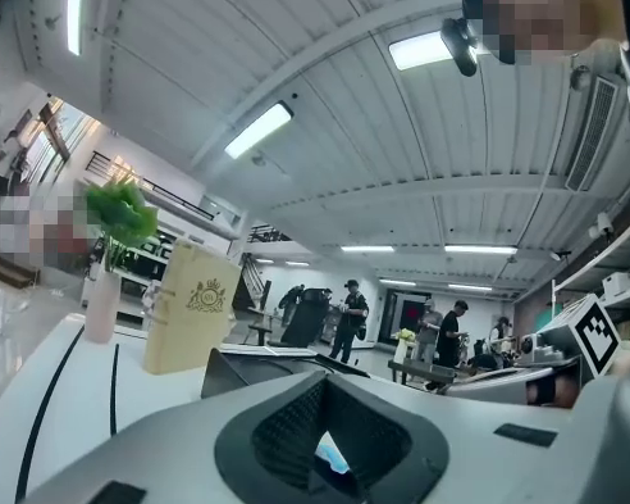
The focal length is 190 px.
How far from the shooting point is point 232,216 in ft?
26.75

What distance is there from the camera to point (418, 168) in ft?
7.09

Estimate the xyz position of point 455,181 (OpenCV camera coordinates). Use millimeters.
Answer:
(1705, -912, 1998)

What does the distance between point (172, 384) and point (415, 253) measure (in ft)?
14.71

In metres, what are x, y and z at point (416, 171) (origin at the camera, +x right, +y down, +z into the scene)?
(1.274, -1.056, 2.205)

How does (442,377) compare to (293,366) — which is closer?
(293,366)

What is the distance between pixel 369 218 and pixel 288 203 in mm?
1654

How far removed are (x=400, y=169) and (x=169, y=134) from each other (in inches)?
140.01

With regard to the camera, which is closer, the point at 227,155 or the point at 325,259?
the point at 227,155

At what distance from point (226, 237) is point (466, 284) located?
5823 mm

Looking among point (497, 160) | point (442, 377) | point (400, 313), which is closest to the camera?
point (442, 377)

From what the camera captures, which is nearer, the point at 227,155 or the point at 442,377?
the point at 442,377

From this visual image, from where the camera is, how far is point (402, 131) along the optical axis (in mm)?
1783

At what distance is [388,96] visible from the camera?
4.882ft

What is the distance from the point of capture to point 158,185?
5639 mm

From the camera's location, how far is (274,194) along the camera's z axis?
12.355 ft

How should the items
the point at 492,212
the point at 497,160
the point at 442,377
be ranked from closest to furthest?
the point at 442,377 → the point at 497,160 → the point at 492,212

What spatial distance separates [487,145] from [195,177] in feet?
14.18

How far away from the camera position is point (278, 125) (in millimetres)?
1743

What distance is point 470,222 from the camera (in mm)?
2639

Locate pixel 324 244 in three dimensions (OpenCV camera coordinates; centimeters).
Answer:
(25.4, -21.0, 516.2)

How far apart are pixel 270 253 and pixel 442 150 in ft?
14.82

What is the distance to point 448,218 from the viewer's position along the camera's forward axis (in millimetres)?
2795
